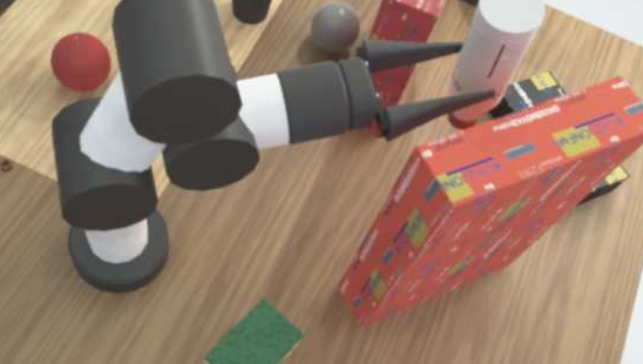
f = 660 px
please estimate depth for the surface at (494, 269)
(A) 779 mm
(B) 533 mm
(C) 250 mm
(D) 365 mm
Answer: A
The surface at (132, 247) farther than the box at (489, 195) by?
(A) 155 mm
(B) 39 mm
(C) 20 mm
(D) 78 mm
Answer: A
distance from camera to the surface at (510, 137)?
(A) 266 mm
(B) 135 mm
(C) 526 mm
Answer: C
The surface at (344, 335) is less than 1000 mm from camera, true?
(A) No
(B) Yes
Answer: B
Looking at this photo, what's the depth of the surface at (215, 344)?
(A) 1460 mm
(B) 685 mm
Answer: B
